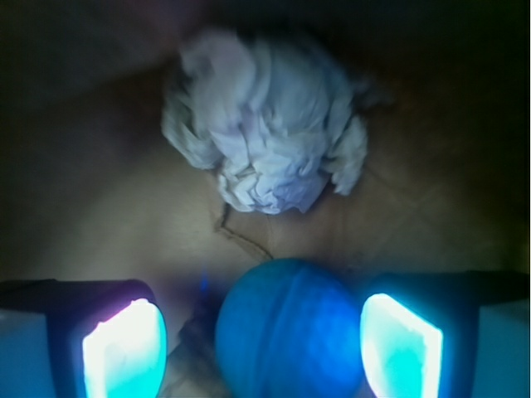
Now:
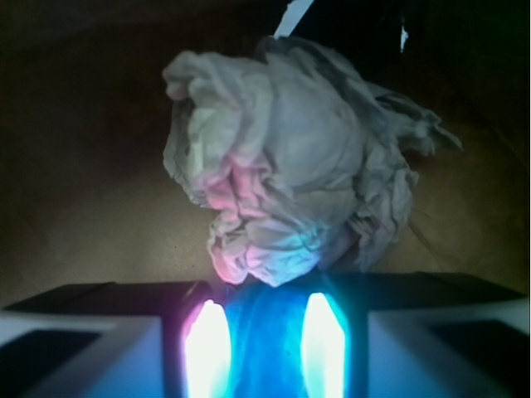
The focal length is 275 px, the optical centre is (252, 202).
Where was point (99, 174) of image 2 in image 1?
[106, 167]
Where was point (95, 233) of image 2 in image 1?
[114, 214]
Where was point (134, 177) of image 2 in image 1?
[135, 164]
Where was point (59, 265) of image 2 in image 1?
[91, 245]
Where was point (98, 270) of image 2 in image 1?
[122, 242]
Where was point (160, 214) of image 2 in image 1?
[161, 190]
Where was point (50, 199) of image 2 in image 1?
[73, 194]
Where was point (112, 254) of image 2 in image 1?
[130, 228]
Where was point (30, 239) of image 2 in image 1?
[64, 228]
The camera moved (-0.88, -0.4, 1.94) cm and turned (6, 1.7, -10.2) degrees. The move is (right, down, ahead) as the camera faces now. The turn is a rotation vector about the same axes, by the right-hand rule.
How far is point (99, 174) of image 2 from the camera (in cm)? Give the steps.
Match in image 1: (106, 167)
Lens distortion: small
Without the rotation = (106, 167) rotated by (-6, -1.7, 10.2) degrees = (103, 169)
Parallax in y = 169 − 174 = -5 px, too small to triangulate
Depth ≈ 8.1 cm
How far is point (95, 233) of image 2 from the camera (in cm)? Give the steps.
Match in image 1: (114, 214)
Lens distortion: small
Without the rotation = (114, 214) rotated by (-6, -1.7, 10.2) degrees = (100, 217)
Parallax in y = 217 − 233 = -16 px
Pixels from centre = 217 − 202 = 15 px
Depth = (focal length × move down − pixels from centre × move ahead) ÷ parallax = (275 × (-0.4) − 15 × 1.94) ÷ (-16) = (-110 − 29.1) ÷ (-16) = -139.1 ÷ (-16) = 8.7 cm
